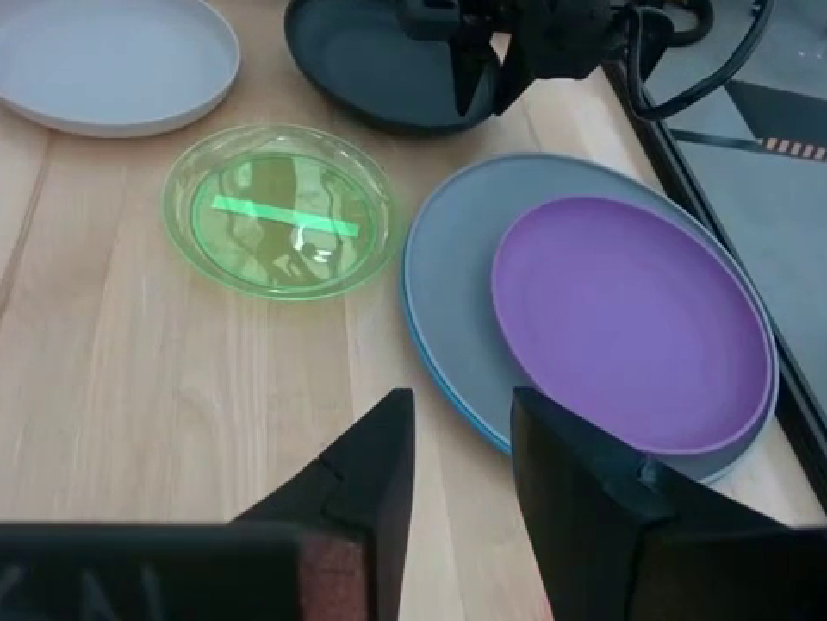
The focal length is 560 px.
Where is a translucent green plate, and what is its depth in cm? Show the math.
Location: (278, 204)
Endpoints: (164, 212), (397, 212)
Span in pixels = 397 − 164 = 233 px
Actual span ≈ 15.7 cm
Distance = focal length × actual span / span in pixels = 560 × 15.7 / 233 = 37.7 cm
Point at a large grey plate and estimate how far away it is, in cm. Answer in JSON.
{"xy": [474, 206], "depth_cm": 41.2}
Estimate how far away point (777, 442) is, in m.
0.370
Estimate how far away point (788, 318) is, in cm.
182.9
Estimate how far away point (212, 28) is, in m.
0.457
